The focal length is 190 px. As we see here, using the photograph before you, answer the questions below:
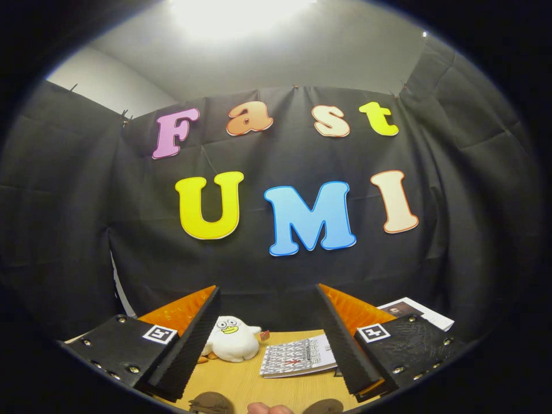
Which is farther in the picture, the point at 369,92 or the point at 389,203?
the point at 369,92

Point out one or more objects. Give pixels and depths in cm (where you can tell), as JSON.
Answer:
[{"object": "black cloth wall", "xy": [68, 230]}, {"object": "white plush duck", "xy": [233, 339], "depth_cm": 39.0}, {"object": "table", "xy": [240, 385]}, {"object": "paper sheet", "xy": [412, 307]}, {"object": "patterned booklet", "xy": [297, 356]}]

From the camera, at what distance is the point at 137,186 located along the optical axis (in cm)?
82.7

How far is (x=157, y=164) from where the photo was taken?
84.9cm

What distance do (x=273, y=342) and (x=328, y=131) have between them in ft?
3.388

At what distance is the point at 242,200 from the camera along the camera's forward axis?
78.2 centimetres

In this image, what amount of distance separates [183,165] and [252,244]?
1.825ft

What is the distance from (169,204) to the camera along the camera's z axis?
79.8 centimetres

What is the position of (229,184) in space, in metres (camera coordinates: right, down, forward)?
(-0.204, -0.115, 0.803)

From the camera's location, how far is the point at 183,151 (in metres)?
0.855

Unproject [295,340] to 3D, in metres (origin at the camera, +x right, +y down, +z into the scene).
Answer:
(0.069, 0.486, 0.458)

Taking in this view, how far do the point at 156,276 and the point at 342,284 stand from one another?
2.821 feet

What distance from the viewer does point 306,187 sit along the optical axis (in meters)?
0.778

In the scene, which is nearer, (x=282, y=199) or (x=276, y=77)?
(x=282, y=199)

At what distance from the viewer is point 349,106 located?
0.854m

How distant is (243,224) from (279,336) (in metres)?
0.518

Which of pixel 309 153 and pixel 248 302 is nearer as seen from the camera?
pixel 248 302

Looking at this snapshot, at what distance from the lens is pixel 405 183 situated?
2.482ft
